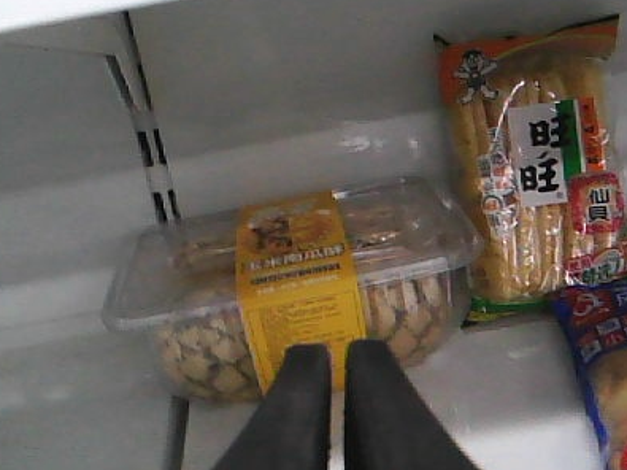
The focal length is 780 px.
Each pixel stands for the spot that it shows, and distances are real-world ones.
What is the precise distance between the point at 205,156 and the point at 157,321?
0.167 metres

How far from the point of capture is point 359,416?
0.095 metres

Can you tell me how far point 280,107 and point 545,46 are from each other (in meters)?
0.196

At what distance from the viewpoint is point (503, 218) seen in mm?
544

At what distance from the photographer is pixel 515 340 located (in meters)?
0.534

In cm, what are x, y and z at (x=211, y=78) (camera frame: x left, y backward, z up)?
(7.4, -57.5, 11.5)

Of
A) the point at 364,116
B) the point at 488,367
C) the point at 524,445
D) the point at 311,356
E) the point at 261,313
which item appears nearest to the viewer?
the point at 311,356

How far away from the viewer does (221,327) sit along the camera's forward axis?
492 mm

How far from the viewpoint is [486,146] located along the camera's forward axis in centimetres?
54.4

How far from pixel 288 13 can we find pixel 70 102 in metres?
0.174

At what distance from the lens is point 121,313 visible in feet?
1.594

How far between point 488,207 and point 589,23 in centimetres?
15.3

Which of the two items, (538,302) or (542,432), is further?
(538,302)

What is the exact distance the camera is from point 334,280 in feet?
1.531

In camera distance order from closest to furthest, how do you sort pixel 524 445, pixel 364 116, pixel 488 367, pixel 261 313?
pixel 524 445
pixel 261 313
pixel 488 367
pixel 364 116

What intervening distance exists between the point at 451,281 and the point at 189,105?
23.5 centimetres

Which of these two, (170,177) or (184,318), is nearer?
(184,318)

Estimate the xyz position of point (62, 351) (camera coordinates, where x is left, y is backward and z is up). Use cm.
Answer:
(20.1, -64.2, -9.4)

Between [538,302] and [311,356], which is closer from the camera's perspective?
[311,356]

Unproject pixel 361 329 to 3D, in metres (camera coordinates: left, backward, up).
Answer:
(-0.030, -0.485, -0.058)

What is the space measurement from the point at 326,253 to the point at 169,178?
17.7 centimetres

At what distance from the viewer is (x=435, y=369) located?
1.703ft

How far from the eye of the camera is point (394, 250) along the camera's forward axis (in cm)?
49.1
